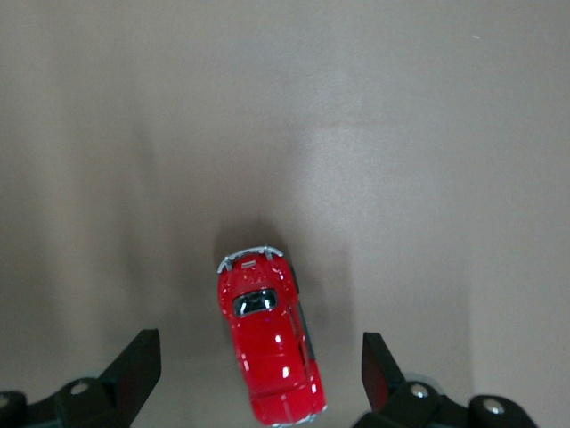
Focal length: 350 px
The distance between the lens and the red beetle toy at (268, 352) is 0.175 m.
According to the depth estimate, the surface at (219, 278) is 0.188 m from the camera.
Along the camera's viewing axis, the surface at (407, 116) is 0.198 m out.
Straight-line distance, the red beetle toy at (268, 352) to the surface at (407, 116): 0.151 m.
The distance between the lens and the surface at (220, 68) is 0.192 m.
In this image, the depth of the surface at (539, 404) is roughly 0.227 m.
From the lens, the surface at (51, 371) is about 0.214 m away.
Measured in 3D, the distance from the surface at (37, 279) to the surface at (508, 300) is 0.291 m.
